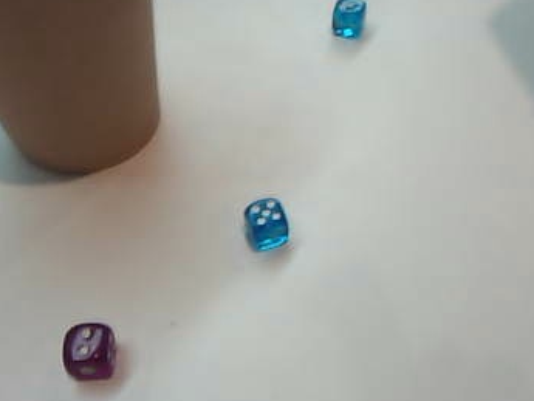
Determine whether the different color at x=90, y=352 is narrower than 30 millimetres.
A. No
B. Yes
B.
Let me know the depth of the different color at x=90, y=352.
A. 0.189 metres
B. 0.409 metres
A.
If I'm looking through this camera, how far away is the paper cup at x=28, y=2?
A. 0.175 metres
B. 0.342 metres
A.
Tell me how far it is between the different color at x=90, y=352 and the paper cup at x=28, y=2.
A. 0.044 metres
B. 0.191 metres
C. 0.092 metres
C.
